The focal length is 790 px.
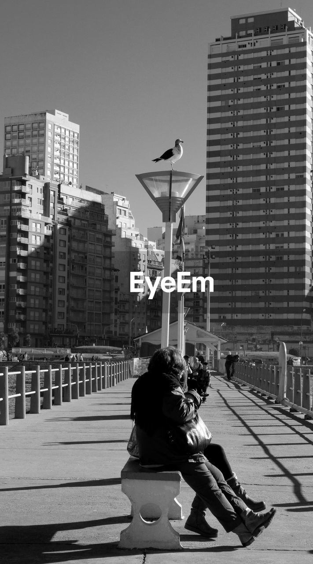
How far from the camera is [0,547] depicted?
523 cm

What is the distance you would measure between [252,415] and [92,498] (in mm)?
11558

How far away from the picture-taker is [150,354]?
52875 millimetres

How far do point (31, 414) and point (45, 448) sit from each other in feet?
21.3

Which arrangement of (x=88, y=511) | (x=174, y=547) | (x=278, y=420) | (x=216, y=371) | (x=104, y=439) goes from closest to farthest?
(x=174, y=547), (x=88, y=511), (x=104, y=439), (x=278, y=420), (x=216, y=371)

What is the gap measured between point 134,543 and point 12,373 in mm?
10062

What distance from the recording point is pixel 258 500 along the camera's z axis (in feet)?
23.5

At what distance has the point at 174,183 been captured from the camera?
14.4 m

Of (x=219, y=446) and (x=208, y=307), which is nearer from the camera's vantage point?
(x=219, y=446)

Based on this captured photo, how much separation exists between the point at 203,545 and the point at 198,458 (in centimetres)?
59

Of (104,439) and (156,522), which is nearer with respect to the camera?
(156,522)

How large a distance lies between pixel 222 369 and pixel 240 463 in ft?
180

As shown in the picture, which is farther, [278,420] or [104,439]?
[278,420]

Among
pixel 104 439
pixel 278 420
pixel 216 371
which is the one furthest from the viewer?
pixel 216 371

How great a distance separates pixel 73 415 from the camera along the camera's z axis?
57.3ft

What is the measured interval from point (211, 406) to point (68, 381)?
13.9 feet

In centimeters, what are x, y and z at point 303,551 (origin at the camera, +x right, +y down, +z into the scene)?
(98, 178, 527)

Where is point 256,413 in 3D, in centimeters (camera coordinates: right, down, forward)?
(236, 310, 1867)

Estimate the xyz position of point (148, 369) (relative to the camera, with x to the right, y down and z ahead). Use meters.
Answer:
(-0.06, 0.62, 5.64)

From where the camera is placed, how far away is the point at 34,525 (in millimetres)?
5953

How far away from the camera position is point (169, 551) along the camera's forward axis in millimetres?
5250

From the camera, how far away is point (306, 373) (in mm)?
17438

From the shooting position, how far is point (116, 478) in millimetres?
8383
